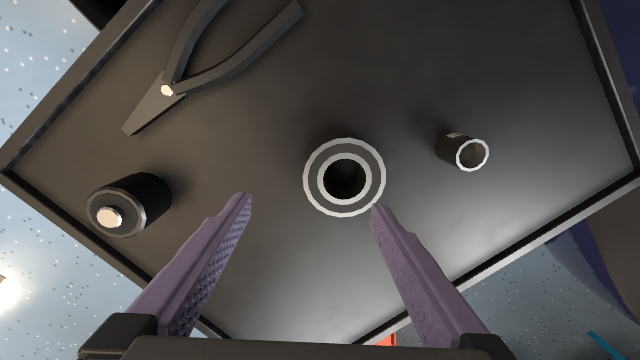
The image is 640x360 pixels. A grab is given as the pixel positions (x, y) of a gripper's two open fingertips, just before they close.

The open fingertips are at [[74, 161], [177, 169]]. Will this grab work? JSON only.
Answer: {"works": false, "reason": "slips"}

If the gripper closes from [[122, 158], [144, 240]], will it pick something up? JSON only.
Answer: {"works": true}

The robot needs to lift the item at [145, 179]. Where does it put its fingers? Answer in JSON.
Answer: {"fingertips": [[106, 170], [160, 231]]}

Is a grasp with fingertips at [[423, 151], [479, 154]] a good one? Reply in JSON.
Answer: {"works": true}

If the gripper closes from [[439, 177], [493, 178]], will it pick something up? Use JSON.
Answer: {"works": false, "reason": "slips"}

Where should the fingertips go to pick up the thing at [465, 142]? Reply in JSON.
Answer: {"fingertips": [[440, 172], [465, 123]]}

